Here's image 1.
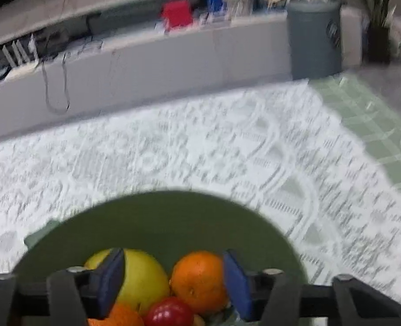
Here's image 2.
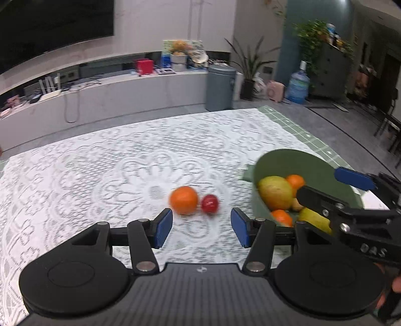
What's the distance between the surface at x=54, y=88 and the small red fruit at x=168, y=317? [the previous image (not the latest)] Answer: About 161.2 cm.
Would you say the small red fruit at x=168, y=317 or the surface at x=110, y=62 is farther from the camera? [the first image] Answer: The surface at x=110, y=62.
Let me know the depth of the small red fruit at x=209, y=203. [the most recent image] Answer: Roughly 29.1 cm.
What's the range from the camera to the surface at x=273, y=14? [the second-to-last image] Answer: I'd say 149.6 cm.
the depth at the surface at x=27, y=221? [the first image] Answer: About 37.0 cm from the camera.
